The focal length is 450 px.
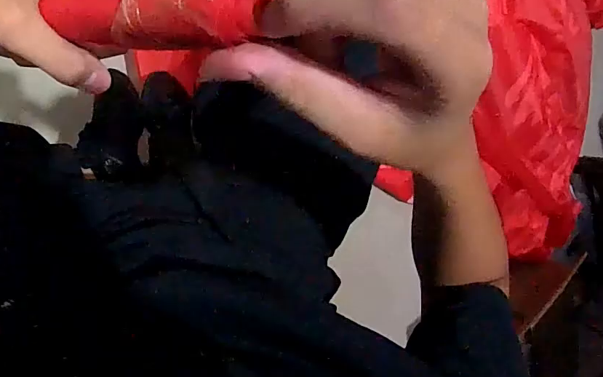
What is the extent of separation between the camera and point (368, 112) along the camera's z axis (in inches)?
6.25

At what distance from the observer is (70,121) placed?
0.891 meters

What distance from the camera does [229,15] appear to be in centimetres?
12.9

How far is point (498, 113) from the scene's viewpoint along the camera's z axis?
36.57 inches

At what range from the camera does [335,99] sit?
153 mm

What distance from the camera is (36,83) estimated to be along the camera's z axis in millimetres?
773

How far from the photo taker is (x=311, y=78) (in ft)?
0.482
